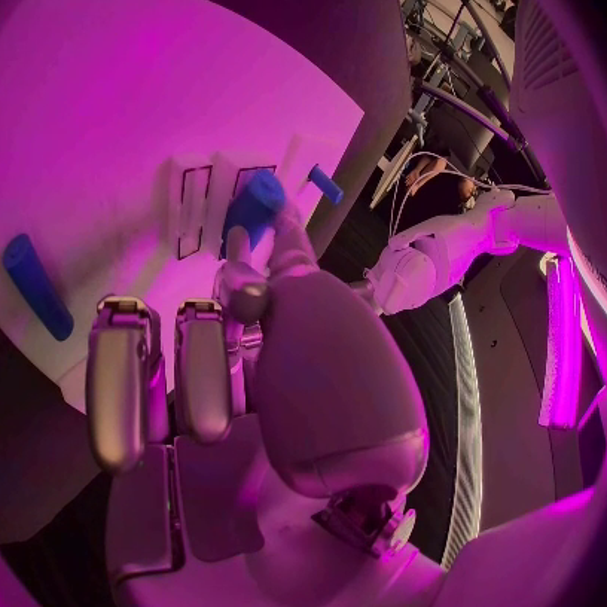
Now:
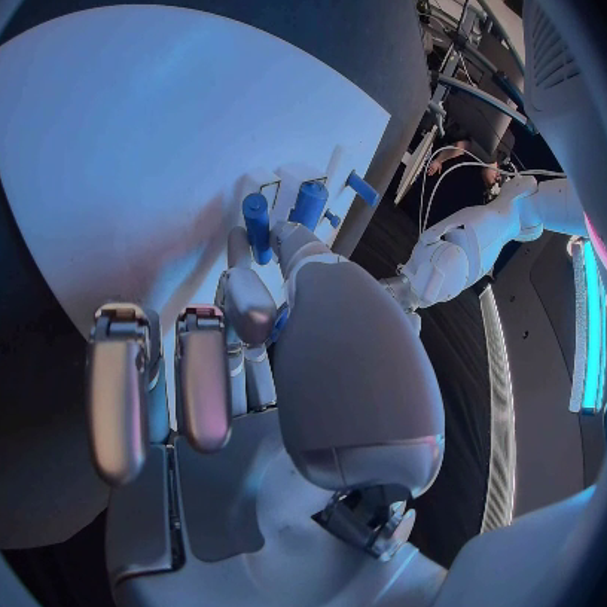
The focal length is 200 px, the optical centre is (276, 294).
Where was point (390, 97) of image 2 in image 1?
[364, 92]
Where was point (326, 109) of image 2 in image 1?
[280, 90]
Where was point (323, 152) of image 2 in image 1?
[277, 140]
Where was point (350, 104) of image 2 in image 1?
[312, 90]
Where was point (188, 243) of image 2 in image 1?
[106, 235]
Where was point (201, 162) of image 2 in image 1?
[113, 145]
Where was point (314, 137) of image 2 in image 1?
[264, 121]
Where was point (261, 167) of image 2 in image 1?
[192, 151]
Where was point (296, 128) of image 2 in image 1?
[239, 109]
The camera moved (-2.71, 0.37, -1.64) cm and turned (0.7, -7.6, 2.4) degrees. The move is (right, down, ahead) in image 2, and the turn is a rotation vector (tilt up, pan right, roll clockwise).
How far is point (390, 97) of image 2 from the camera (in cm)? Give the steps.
Same point in image 1: (364, 92)
Lens distortion: too large to triangulate
Depth ≈ 20.6 cm
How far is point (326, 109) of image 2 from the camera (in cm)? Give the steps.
Same point in image 1: (280, 90)
Lens distortion: too large to triangulate
Depth ≈ 13.0 cm
